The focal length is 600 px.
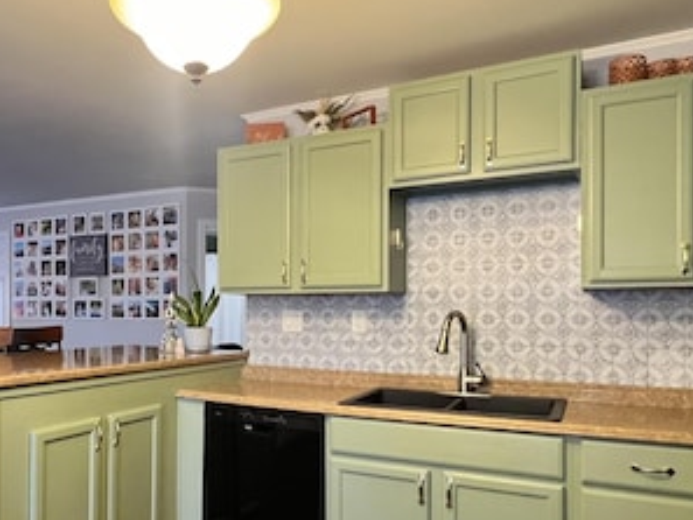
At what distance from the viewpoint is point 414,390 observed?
280 centimetres

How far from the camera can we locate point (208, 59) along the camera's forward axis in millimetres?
1435

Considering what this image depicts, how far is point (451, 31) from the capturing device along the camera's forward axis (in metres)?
2.53

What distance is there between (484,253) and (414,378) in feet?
2.14

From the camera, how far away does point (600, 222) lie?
7.93ft

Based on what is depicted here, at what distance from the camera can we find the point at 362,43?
260 cm

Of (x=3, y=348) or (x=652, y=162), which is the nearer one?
(x=652, y=162)

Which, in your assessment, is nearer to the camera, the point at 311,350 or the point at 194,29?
the point at 194,29

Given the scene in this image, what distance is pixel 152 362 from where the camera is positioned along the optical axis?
7.97 ft

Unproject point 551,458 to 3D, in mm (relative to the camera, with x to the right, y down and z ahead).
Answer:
(672, 678, 2088)

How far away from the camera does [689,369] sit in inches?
98.2

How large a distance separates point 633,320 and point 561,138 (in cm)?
79

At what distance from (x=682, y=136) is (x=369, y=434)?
1514 millimetres

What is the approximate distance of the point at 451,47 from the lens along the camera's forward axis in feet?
8.77

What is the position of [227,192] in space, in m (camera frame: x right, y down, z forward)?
(-0.61, -0.32, 2.98)

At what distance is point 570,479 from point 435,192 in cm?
137

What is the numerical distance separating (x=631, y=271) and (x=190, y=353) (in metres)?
1.92

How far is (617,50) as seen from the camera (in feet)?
9.03

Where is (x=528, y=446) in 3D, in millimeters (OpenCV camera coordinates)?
(604, 648, 2112)

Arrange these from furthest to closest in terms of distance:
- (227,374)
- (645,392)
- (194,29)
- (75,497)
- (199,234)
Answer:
(199,234) > (227,374) > (645,392) > (75,497) > (194,29)

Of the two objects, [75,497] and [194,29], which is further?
[75,497]

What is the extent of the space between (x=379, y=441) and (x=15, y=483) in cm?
131

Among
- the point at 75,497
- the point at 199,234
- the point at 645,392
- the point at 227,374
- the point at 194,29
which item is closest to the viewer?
the point at 194,29
